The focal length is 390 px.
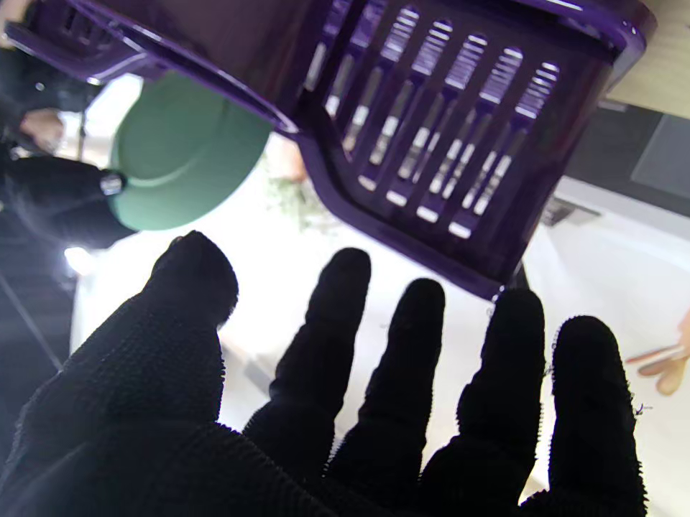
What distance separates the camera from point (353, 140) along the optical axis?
0.798 ft

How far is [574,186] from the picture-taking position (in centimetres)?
56.9

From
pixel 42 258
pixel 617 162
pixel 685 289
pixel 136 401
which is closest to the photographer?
pixel 136 401

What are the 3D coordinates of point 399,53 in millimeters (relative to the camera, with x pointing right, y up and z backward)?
(31, 115, -221)

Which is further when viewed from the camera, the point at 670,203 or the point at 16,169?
the point at 670,203

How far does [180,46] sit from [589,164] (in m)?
0.57

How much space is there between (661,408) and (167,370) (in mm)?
641

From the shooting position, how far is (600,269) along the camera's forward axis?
1.797 feet

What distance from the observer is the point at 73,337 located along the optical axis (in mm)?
1322

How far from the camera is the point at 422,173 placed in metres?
0.22

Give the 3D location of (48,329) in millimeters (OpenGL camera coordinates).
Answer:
(-2355, -571, -3188)

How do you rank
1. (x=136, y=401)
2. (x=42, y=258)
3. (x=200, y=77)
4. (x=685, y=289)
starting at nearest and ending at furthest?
(x=136, y=401)
(x=200, y=77)
(x=685, y=289)
(x=42, y=258)

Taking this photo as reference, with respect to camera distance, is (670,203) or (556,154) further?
(670,203)

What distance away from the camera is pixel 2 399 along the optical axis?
2.61 metres

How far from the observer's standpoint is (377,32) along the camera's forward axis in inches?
8.77

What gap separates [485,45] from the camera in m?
0.21

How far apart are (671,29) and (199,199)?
1.204 ft

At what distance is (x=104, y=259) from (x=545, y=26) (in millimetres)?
1265

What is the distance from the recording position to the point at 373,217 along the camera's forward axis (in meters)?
0.23

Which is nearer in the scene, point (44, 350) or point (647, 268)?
point (647, 268)

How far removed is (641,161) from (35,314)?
4.02m

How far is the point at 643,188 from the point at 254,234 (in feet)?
2.39

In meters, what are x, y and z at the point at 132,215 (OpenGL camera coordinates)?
(-0.176, 0.035, -0.334)
